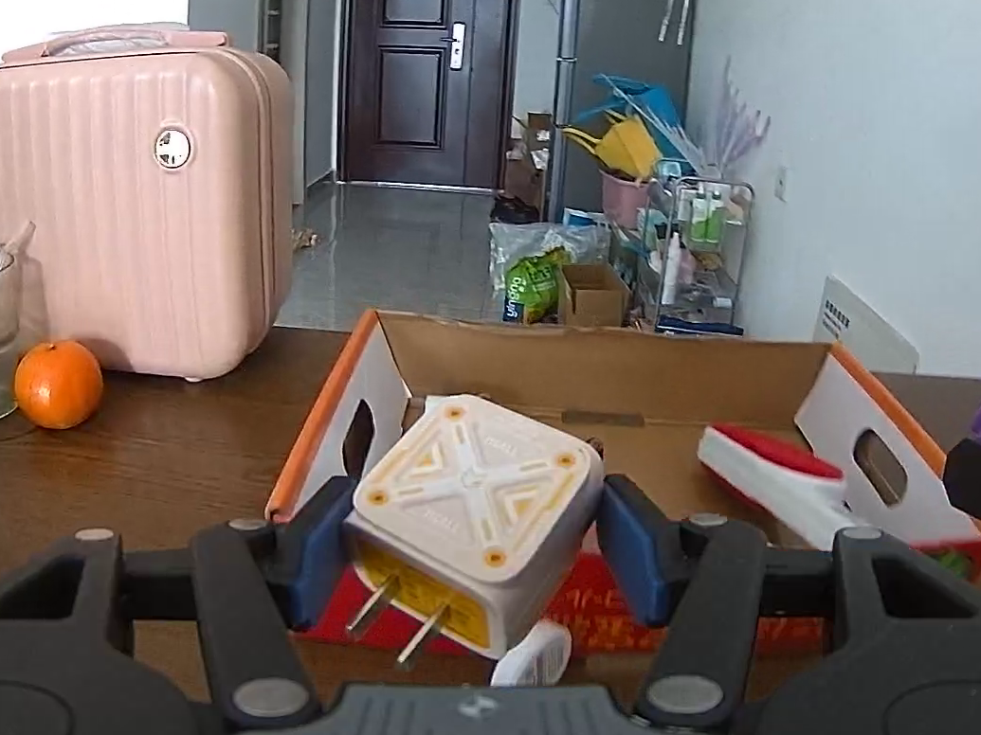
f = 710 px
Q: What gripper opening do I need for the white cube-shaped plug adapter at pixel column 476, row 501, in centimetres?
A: 4.4
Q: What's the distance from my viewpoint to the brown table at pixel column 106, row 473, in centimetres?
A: 38.3
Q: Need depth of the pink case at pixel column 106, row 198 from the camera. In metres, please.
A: 0.430
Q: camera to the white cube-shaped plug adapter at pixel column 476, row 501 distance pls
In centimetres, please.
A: 13.3
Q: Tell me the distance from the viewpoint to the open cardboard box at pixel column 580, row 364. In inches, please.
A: 18.8
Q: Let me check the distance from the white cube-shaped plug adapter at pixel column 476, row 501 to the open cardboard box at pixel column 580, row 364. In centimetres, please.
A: 35.1
